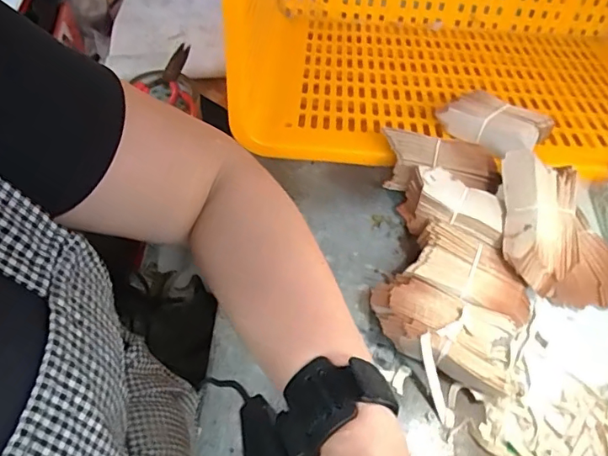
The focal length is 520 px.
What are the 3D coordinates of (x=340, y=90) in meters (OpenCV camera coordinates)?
(0.050, -0.189, 0.709)

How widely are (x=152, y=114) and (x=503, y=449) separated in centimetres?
39.2

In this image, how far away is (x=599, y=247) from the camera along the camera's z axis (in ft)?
1.71

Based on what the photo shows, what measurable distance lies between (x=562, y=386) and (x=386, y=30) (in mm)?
607

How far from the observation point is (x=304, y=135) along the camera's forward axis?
2.063ft

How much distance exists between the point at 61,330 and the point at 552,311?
0.48m

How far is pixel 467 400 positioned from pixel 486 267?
127 millimetres

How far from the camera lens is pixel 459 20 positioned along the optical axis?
857mm

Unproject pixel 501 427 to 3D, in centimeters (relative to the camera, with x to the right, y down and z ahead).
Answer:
(17.4, 17.6, 45.5)

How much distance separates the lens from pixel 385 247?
0.56 m

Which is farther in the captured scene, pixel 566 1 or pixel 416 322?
pixel 566 1

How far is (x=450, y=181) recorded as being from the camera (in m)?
0.53

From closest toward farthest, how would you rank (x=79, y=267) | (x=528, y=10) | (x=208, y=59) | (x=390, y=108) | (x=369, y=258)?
(x=79, y=267), (x=369, y=258), (x=390, y=108), (x=208, y=59), (x=528, y=10)

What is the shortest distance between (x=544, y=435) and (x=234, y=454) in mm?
270

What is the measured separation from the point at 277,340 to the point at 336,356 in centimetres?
3.8

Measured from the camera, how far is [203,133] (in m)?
0.33

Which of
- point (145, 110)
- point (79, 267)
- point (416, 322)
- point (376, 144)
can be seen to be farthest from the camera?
point (376, 144)

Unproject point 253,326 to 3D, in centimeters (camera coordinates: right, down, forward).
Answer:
(-2.9, 5.6, 29.7)

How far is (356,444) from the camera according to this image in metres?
0.23

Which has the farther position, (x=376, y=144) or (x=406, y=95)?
(x=406, y=95)

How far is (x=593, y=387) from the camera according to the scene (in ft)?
1.58

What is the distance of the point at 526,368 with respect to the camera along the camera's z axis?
0.48 m

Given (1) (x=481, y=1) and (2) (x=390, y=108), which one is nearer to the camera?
(2) (x=390, y=108)
